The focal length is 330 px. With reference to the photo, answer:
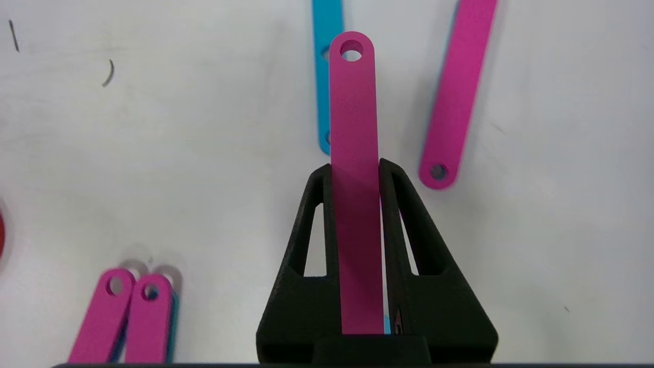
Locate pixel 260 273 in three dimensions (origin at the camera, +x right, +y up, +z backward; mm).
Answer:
(-37, -46, -180)

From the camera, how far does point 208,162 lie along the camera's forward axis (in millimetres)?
191

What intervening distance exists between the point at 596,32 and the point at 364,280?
19.8 centimetres

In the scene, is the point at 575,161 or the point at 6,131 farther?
the point at 6,131

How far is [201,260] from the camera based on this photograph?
182mm

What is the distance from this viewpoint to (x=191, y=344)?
17.6 centimetres

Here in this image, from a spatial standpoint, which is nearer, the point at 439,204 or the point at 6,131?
the point at 439,204

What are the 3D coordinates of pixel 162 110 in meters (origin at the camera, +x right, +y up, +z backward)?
(-0.099, 0.046, -0.197)

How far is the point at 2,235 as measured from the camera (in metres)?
0.190

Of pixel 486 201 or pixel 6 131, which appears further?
pixel 6 131

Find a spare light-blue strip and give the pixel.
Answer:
(323,77)

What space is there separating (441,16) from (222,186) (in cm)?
16.3

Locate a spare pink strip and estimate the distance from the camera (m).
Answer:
[454,92], 0.176 m

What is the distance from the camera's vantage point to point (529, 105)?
185 mm

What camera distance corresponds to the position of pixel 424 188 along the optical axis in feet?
0.595

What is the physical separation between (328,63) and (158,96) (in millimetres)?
104

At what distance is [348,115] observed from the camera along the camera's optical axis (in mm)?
130

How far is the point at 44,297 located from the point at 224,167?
0.123m

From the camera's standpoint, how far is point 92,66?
0.203 meters
